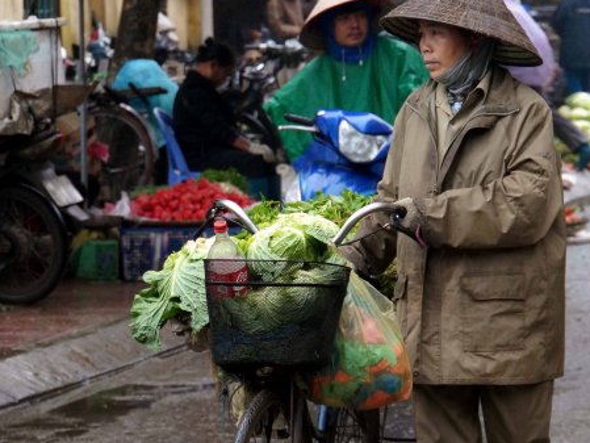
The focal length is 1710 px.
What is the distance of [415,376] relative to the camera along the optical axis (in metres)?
4.91

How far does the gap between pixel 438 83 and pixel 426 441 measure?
1.06 metres

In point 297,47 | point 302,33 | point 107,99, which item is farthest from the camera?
point 297,47

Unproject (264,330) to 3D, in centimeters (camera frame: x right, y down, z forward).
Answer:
(-8, 28, 446)

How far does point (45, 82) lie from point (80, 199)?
748 mm

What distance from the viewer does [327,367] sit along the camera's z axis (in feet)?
15.6

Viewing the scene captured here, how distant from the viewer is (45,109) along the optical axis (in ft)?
33.7

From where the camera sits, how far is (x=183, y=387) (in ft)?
28.6

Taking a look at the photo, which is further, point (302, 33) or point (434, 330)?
point (302, 33)

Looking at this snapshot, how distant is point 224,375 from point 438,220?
736 millimetres

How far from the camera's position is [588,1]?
23.2m

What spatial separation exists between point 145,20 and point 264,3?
1494cm

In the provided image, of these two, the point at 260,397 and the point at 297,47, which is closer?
the point at 260,397

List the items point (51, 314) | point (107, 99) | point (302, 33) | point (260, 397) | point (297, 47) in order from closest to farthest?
point (260, 397) < point (302, 33) < point (51, 314) < point (107, 99) < point (297, 47)

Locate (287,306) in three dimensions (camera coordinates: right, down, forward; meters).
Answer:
(-0.02, 0.22, 4.44)

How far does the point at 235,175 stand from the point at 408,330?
23.4 feet

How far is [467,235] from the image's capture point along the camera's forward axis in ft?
15.6

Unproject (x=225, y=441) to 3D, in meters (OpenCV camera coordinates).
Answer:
(-0.30, 0.96, 7.46)

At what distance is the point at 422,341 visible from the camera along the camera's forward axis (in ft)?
16.1

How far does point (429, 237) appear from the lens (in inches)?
187

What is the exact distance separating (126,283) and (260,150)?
1942 mm

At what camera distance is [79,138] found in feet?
37.2

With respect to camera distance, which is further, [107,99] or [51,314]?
[107,99]
